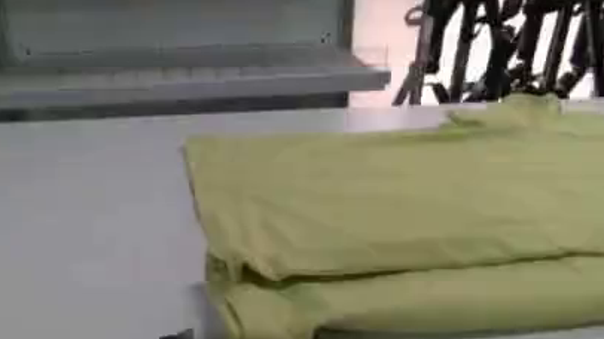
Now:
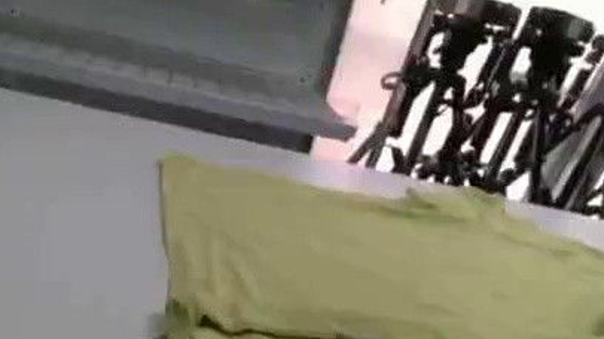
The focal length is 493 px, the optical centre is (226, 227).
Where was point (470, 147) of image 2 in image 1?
[519, 61]
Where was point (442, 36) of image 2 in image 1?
out of view
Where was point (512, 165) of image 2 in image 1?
[570, 68]
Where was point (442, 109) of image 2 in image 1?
[478, 29]
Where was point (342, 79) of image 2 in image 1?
[364, 28]
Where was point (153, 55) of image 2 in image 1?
[169, 57]
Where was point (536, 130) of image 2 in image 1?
[589, 23]
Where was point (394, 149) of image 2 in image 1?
[435, 85]
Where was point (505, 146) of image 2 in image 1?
[557, 50]
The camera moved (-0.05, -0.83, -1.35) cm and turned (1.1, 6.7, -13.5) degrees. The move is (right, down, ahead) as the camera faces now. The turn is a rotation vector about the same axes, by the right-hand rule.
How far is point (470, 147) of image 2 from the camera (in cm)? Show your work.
Match in image 1: (519, 61)
Lens distortion: small
Corrected for the turn = (519, 61) rotated by (-1.1, -6.7, 13.5) degrees = (472, 143)
Parallax in y = 143 - 147 = -4 px, too small to triangulate
Depth ~ 130.4 cm
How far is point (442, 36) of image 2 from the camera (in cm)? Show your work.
Match in image 1: out of view, so can't triangulate
Depth ~ 122.8 cm
